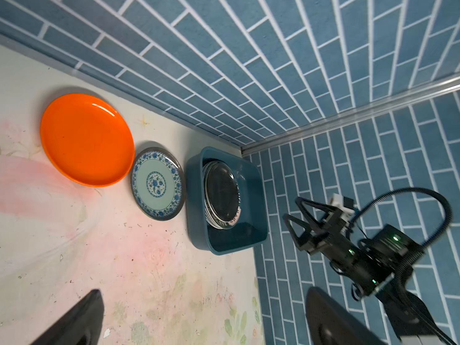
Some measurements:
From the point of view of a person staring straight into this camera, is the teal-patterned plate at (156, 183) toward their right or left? right
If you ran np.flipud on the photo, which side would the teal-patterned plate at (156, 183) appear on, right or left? left
